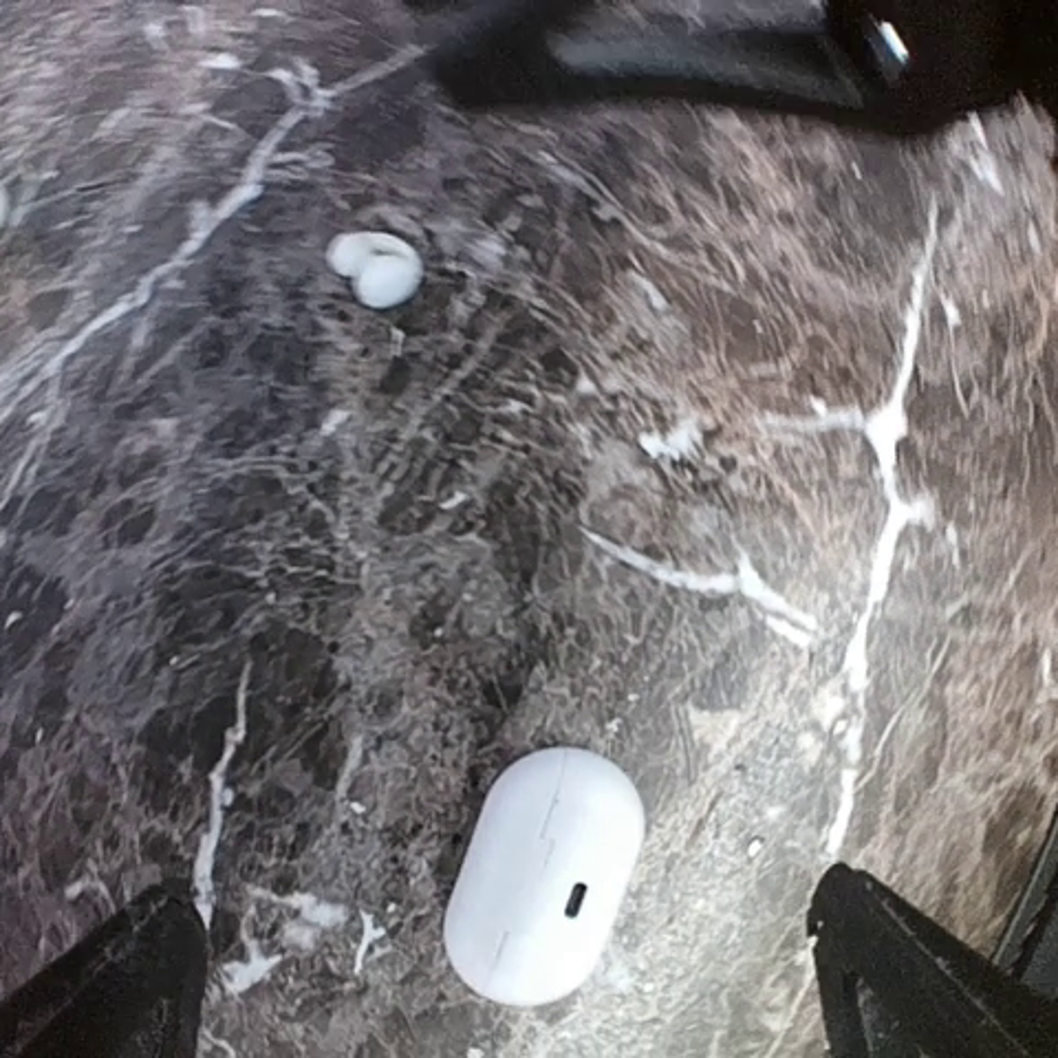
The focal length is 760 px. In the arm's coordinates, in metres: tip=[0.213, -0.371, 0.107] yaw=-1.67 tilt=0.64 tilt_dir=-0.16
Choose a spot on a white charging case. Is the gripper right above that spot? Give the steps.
White charging case: pixel (558, 838)
Where the gripper would land: (494, 838)
Offset right in the picture ~ 0.014 m
Offset up in the picture ~ -0.001 m
Picture right, in the arm's axes = (cos(yaw), sin(yaw)) = (cos(-1.67), sin(-1.67)) = (-0.099, -0.995)
Picture up, in the arm's axes = (-sin(yaw), cos(yaw)) = (0.995, -0.099)
Move = offset right * picture right + offset up * picture up = 0.014 * (-0.099, -0.995) + (-0.001) * (0.995, -0.099) = (-0.002, -0.014) m
Target = tip + move = (0.213, -0.371) + (-0.002, -0.014) = (0.211, -0.385) m
Length of the move = sqrt((-0.002)**2 + (-0.014)**2) = 0.014 m
Lined up (within 0.02 m)? 0.014 < 0.02, so yes
